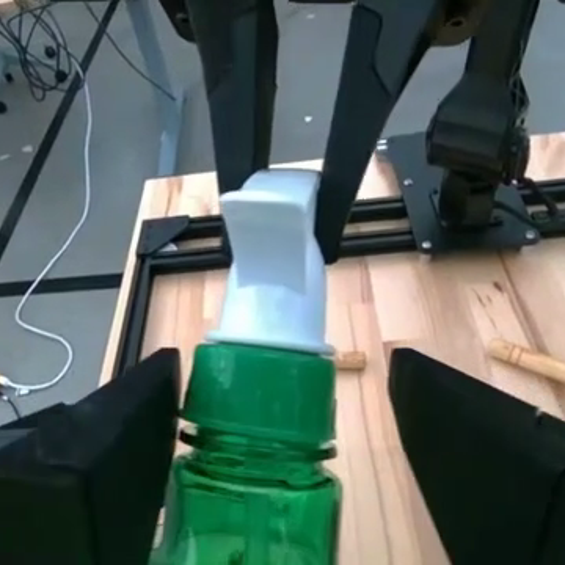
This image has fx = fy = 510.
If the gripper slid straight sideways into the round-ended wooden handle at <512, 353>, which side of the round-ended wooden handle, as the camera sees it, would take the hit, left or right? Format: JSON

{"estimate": "left"}

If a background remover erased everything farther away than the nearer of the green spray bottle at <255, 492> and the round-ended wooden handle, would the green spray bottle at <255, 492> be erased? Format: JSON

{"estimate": "no"}

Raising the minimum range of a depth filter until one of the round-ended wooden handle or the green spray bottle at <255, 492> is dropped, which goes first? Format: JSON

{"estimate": "the green spray bottle"}

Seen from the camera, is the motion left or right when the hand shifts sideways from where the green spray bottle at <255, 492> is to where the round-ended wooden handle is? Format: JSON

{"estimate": "right"}

